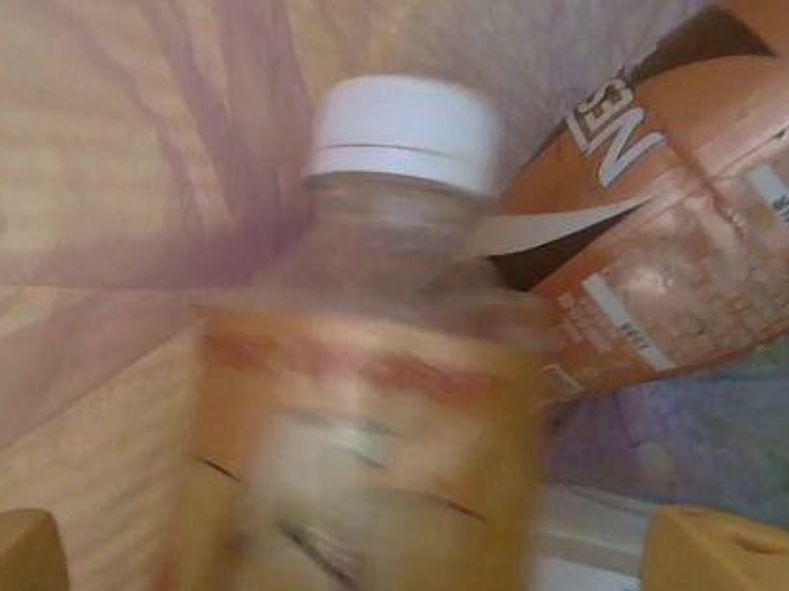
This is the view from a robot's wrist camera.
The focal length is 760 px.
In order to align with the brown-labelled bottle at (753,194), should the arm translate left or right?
right
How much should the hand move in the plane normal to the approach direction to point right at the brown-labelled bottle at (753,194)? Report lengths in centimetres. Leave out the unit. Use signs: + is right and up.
[6.6, 2.8]
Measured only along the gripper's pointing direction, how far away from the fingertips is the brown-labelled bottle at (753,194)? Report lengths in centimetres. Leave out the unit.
4.8
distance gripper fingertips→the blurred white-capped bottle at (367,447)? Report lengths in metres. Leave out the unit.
0.015
